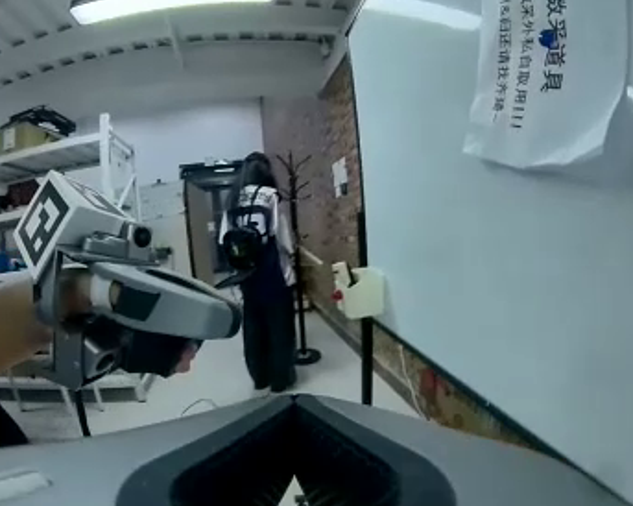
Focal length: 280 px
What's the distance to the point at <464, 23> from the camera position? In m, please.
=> Roughly 0.33 m
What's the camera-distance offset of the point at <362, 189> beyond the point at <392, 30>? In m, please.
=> Roughly 0.27 m
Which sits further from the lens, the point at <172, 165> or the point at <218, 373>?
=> The point at <172, 165>
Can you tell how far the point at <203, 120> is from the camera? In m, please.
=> Roughly 3.68 m
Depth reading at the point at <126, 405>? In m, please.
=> Roughly 1.51 m
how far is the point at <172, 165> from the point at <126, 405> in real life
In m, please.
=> Roughly 3.24 m
